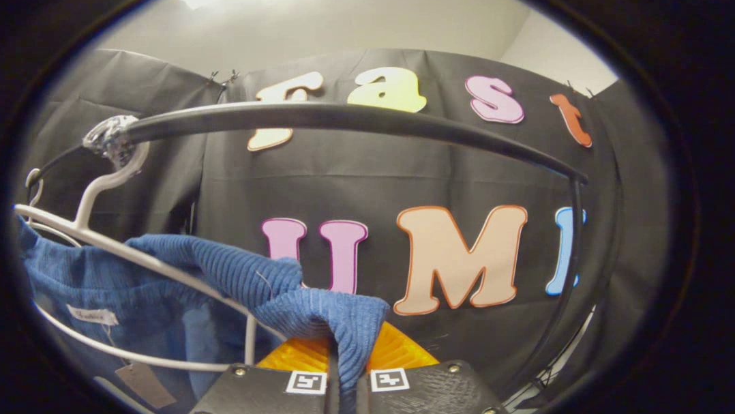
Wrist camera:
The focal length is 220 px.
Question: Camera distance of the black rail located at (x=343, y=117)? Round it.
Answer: About 11 cm.

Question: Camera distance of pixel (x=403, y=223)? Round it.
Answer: About 48 cm.

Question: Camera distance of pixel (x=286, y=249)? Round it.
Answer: About 54 cm.

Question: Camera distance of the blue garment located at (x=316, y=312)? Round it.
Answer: About 9 cm.

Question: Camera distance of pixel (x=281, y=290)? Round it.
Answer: About 10 cm.

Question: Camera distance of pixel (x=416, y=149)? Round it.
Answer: About 53 cm.

